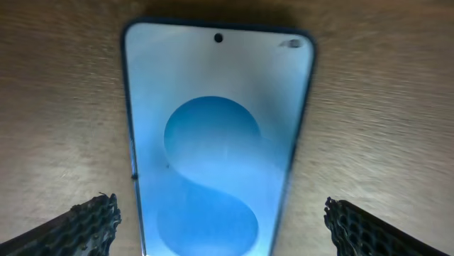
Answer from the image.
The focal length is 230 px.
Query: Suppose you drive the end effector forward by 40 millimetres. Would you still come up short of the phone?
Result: No.
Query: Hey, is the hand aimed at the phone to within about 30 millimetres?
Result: No.
